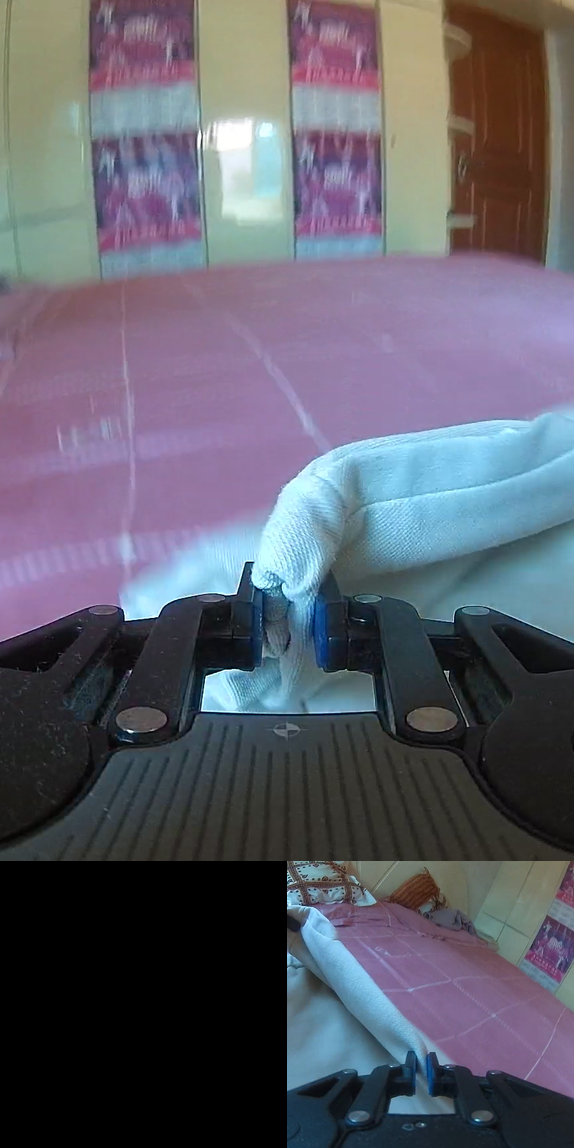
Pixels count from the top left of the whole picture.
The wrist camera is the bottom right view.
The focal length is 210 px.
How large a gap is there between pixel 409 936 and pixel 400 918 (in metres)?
0.15

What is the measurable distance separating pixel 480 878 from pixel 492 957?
96.3 centimetres

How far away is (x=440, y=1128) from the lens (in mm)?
52

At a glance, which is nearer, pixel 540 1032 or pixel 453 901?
pixel 540 1032

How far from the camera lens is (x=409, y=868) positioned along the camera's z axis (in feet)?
3.57

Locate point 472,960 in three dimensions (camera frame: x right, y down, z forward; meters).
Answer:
(0.189, -0.199, 0.902)

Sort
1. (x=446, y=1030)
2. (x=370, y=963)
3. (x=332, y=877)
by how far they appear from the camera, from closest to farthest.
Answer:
(x=446, y=1030)
(x=370, y=963)
(x=332, y=877)

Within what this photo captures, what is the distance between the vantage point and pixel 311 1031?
24.4cm

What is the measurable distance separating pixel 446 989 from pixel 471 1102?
47.6 cm

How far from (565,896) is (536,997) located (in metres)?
1.29

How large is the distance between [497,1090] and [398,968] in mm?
497

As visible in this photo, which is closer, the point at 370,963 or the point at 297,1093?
the point at 297,1093

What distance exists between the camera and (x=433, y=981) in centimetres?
54.6

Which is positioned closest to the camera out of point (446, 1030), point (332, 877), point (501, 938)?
point (446, 1030)

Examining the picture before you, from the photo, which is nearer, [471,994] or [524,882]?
[471,994]

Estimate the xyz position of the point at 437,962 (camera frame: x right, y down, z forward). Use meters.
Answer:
(0.024, -0.135, 0.661)

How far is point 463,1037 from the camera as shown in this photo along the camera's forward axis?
0.40 metres

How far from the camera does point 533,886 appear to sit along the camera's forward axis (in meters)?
1.54

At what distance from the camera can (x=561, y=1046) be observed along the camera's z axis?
1.730ft

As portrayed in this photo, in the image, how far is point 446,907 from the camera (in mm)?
1379

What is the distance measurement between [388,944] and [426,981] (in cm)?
21.9

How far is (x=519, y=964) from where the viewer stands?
1.80 metres

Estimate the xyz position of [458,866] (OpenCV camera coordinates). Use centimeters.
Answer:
(22.8, -107.2, 133.6)
